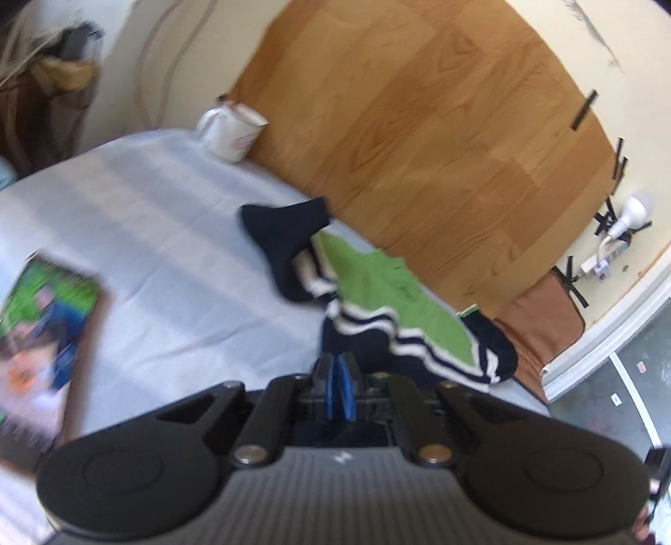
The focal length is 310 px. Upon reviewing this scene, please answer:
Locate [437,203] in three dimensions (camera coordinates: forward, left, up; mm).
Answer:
(585, -188, 168)

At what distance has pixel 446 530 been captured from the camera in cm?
3.7

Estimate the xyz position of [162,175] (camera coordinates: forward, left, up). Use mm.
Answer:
(335, 230, 145)

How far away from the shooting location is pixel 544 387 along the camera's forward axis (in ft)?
2.76

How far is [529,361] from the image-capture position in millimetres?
795

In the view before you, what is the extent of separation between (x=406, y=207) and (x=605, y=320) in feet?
2.50

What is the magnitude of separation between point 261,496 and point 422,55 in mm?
594

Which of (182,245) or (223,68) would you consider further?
(223,68)

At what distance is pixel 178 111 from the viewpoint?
0.48 meters

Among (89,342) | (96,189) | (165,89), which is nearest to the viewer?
(89,342)

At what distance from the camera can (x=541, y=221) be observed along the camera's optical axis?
570 mm

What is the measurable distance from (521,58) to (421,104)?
234mm

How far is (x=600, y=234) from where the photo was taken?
0.58 meters

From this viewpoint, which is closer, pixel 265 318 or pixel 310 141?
pixel 265 318

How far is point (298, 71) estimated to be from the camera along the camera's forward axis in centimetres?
44.5

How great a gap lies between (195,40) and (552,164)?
752mm

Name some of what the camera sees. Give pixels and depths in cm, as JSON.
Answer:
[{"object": "mug", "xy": [231, 134], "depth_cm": 44.9}, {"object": "bedsheet", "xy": [147, 235], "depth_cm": 26.4}, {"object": "sweater", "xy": [403, 310], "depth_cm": 47.5}]

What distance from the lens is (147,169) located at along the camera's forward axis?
0.32 m
